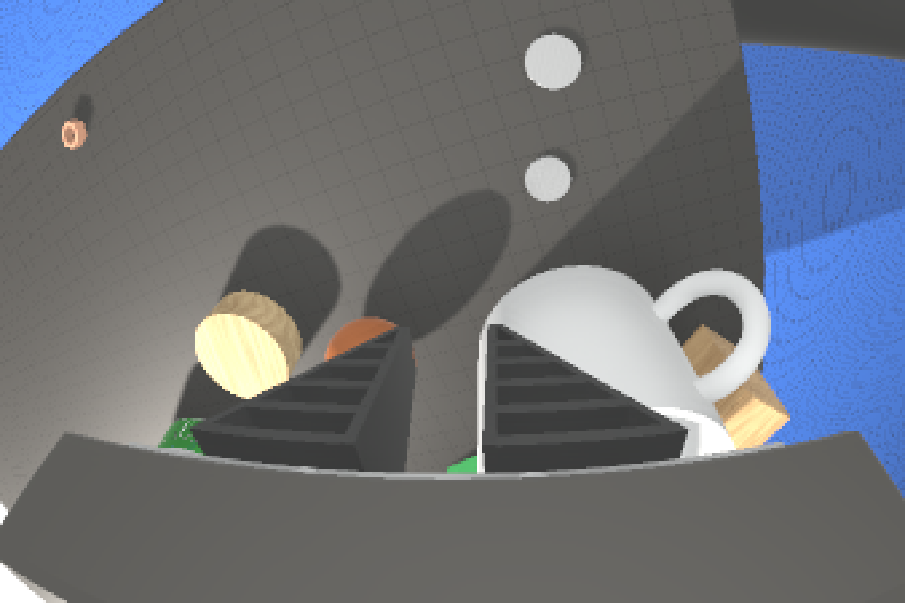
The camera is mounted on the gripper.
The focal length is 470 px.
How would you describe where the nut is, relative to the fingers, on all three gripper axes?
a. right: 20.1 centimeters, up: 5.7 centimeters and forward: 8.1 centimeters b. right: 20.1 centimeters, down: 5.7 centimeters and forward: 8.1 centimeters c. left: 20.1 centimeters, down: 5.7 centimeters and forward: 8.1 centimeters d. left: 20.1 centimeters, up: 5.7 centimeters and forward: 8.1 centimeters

d. left: 20.1 centimeters, up: 5.7 centimeters and forward: 8.1 centimeters

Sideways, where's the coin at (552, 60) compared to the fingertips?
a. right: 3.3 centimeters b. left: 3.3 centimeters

a. right: 3.3 centimeters

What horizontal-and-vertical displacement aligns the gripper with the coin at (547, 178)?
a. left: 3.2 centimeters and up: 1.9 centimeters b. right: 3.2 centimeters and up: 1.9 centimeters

b. right: 3.2 centimeters and up: 1.9 centimeters

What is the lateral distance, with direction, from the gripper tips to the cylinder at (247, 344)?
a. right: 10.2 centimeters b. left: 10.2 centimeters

b. left: 10.2 centimeters

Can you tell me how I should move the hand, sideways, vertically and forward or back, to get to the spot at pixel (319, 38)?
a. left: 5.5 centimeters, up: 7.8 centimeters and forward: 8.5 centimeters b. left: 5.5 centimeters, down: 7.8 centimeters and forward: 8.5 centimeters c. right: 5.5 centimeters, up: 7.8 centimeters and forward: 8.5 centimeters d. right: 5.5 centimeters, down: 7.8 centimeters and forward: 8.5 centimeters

a. left: 5.5 centimeters, up: 7.8 centimeters and forward: 8.5 centimeters

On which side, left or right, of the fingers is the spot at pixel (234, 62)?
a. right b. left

b. left

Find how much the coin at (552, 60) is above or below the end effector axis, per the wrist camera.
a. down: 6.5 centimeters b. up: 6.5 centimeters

b. up: 6.5 centimeters

